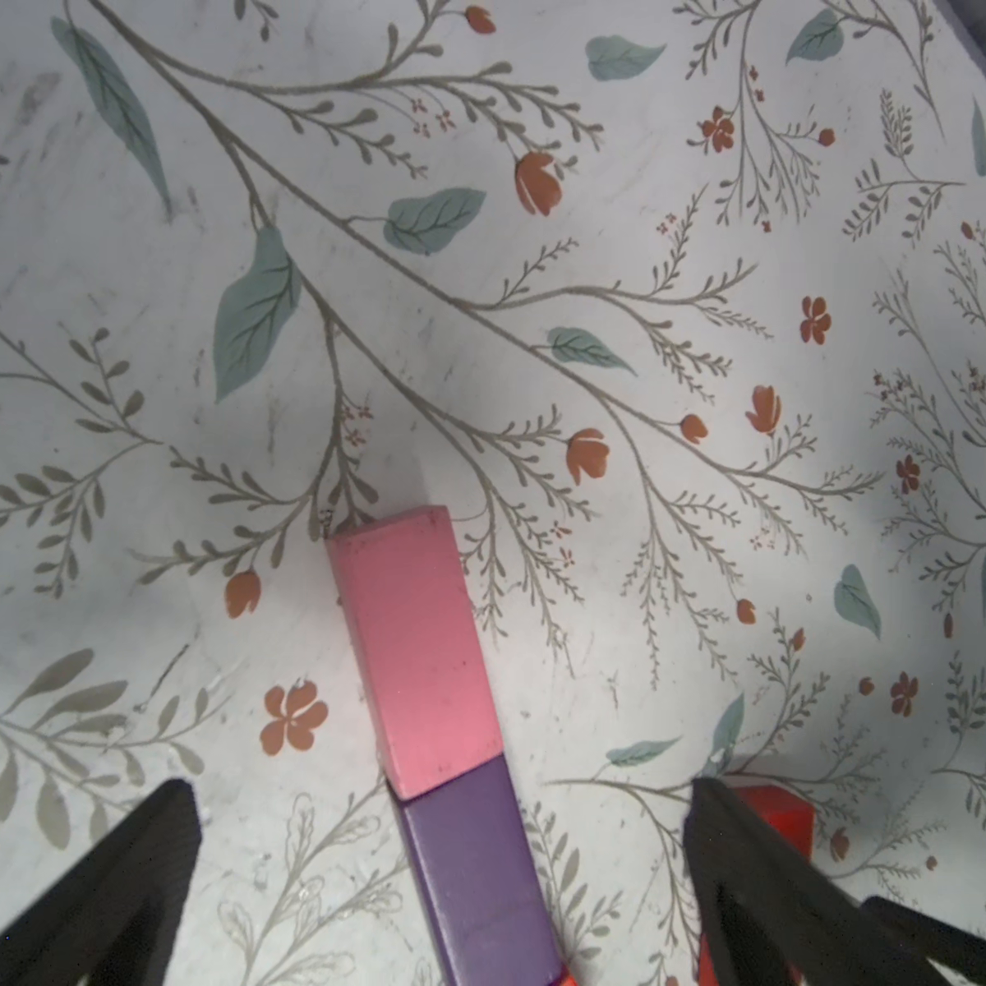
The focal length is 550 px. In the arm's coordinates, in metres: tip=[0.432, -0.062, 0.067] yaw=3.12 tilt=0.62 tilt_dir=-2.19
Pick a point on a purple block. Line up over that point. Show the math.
Purple block: at (473, 868)
Going straight down, the gripper lands at: (382, 733)
Offset right in the image ≈ 0.023 m
Offset up in the image ≈ -0.034 m
Image right, in the arm's axes = (cos(yaw), sin(yaw)) = (cos(3.12), sin(3.12)) = (-1.000, 0.022)
Image up, in the arm's axes = (-sin(yaw), cos(yaw)) = (-0.022, -1.000)
Move = offset right * image right + offset up * image up = 0.023 * (-1.000, 0.022) + (-0.034) * (-0.022, -1.000) = (-0.022, 0.035) m
Goal = tip + move = (0.432, -0.062) + (-0.022, 0.035) = (0.410, -0.027) m
Length of the move = sqrt((-0.022)^2 + 0.035^2) = 0.041 m
Lined up already (within 0.02 m)? 0.041 >= 0.02, so no
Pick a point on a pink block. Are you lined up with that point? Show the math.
Pink block: at (397, 559)
Going straight down, the gripper lands at: (382, 733)
Offset right in the image ≈ 0.003 m
Offset up in the image ≈ 0.037 m
Image right, in the arm's axes = (cos(yaw), sin(yaw)) = (cos(3.12), sin(3.12)) = (-1.000, 0.022)
Image up, in the arm's axes = (-sin(yaw), cos(yaw)) = (-0.022, -1.000)
Move = offset right * image right + offset up * image up = 0.003 * (-1.000, 0.022) + 0.037 * (-0.022, -1.000) = (-0.004, -0.037) m
Goal = tip + move = (0.432, -0.062) + (-0.004, -0.037) = (0.428, -0.099) m
Length of the move = sqrt((-0.004)^2 + (-0.037)^2) = 0.037 m
Lined up (within 0.02 m)? 0.037 >= 0.02, so no
